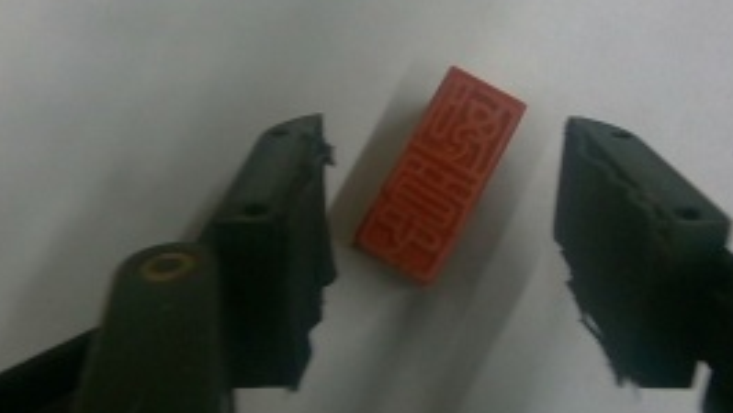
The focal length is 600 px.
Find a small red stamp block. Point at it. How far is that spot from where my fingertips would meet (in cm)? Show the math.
Where the fingertips would meet: at (442, 180), depth ≈ 11.2 cm
Small red stamp block: at (414, 221), depth ≈ 10.7 cm
Forward = object depth - fingertip depth = 10.7 - 11.2 = -0.5 cm
Right of the fingertips ≈ -0.6 cm
Down from the fingertips ≈ 0.7 cm
Straight-line distance = √(forward² + right² + down²) = √((-0.5)² + (-0.6)² + 0.7²) = 1.0 cm
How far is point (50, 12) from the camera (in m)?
0.125
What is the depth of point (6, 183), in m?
0.118
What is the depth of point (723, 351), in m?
0.068
